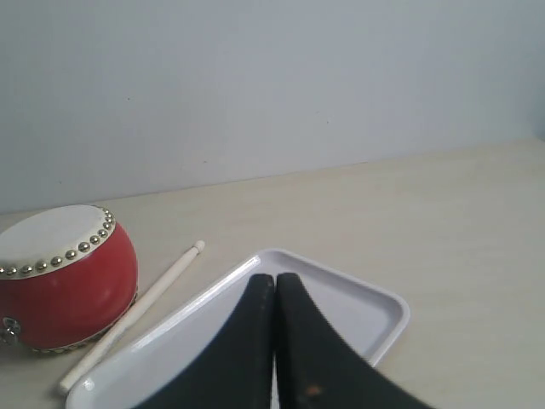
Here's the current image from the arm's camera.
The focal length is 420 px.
Starting from the middle of the photo, should the arm slide left or right to touch the drumstick at [137, 313]? Answer: left
Would a sideways shift to the camera's left take the gripper toward or away from the drumstick at [137, 313]? Answer: toward
To blur out the drum at [64, 276] for privacy, which half of the image should I blur, left or right? Answer: left
